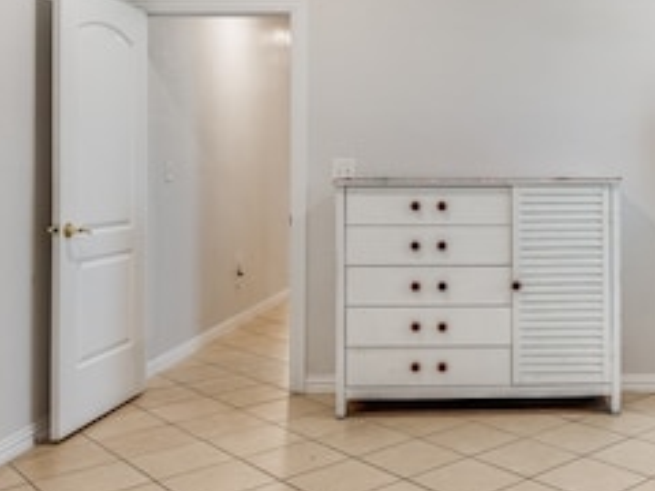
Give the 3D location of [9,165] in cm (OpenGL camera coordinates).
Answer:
(-124, 35, -346)

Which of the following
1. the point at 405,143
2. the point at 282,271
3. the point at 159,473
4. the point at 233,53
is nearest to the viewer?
the point at 159,473

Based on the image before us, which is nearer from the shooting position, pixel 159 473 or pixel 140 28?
pixel 159 473

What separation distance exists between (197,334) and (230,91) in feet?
5.59

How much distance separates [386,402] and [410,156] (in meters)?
1.25

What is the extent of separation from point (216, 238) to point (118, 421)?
1.82 meters

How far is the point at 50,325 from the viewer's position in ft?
12.2

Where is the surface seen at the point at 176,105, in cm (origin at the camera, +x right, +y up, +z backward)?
(-87, 88, -491)

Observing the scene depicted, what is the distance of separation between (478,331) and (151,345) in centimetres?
198

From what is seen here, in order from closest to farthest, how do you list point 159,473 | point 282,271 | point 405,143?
point 159,473 < point 405,143 < point 282,271

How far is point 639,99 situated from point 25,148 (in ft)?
9.41

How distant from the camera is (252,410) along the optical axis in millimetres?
3981

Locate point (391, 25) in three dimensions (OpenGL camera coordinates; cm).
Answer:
(35, 116, -395)

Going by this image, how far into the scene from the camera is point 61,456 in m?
3.53

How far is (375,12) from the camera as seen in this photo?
3961 mm

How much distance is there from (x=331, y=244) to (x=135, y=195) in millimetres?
990

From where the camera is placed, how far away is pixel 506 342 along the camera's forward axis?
358cm

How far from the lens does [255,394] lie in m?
4.25

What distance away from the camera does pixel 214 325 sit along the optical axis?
216 inches

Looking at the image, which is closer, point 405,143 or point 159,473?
point 159,473

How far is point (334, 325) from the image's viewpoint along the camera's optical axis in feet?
13.5

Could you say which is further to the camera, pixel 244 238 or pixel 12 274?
pixel 244 238

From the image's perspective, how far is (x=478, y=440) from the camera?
3.33 meters
